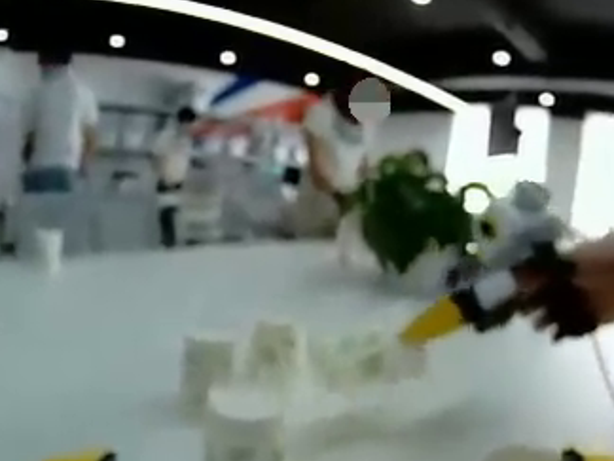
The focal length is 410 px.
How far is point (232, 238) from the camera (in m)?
2.756
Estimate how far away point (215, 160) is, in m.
4.930
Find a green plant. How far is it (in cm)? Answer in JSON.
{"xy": [412, 215], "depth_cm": 79.7}
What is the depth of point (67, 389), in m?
0.357
